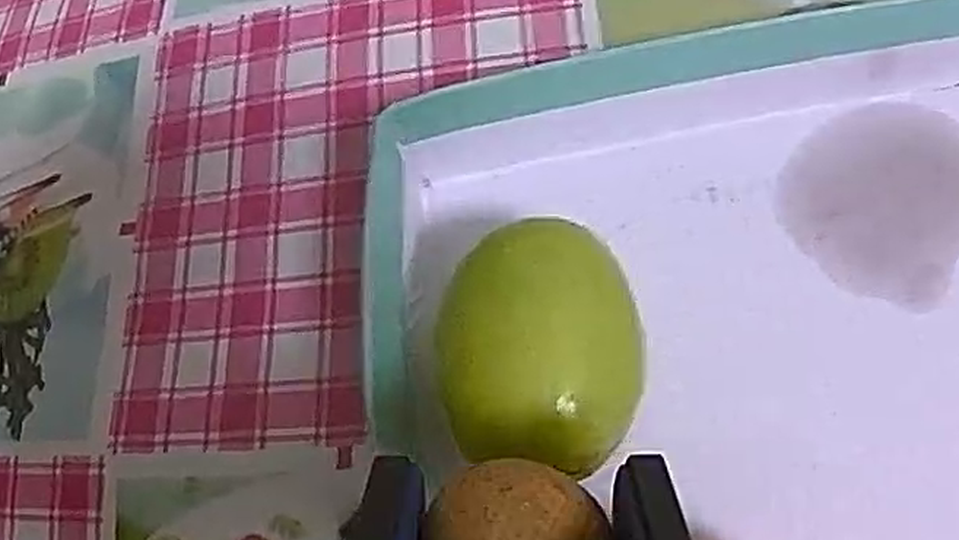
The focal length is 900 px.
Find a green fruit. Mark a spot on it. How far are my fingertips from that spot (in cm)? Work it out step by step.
Where the fingertips would meet: at (515, 499), depth ≈ 12.9 cm
Green fruit: at (540, 333), depth ≈ 15.2 cm
Forward = object depth − fingertip depth = 15.2 − 12.9 = 2.3 cm
Right of the fingertips ≈ 0.5 cm
Down from the fingertips ≈ -2.3 cm
Straight-line distance = √(forward² + right² + down²) = √(2.3² + 0.5² + (-2.3)²) = 3.3 cm
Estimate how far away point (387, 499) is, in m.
0.106
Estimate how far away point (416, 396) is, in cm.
17.2
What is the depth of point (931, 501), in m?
0.160
